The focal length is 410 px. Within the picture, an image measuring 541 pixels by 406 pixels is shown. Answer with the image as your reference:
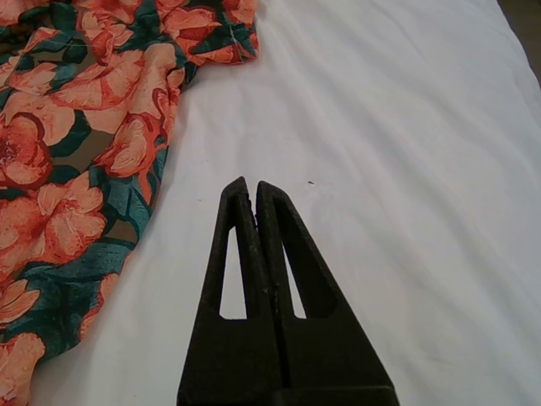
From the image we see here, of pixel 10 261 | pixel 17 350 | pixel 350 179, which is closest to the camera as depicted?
pixel 17 350

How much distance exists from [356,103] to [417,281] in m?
0.182

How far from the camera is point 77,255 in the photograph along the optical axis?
0.902 feet

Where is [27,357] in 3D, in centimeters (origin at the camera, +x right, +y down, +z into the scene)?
(-13.9, 8.9, 21.2)

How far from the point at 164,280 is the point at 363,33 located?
34.5 cm

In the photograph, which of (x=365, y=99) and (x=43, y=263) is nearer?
(x=43, y=263)

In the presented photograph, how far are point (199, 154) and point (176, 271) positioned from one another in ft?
0.379

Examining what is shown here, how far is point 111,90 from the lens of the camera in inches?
14.69

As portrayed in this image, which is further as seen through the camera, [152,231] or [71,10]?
[71,10]

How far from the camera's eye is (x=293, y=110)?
38.9 centimetres

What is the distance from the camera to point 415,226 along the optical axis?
0.322 metres

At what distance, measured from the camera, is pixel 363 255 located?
1.005 ft

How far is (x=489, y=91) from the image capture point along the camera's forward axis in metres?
0.412

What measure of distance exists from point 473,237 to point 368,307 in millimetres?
102

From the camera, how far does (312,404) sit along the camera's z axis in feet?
0.208

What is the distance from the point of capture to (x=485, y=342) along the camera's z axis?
0.909 feet

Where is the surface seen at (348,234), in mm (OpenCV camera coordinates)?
(58, 24, 316)
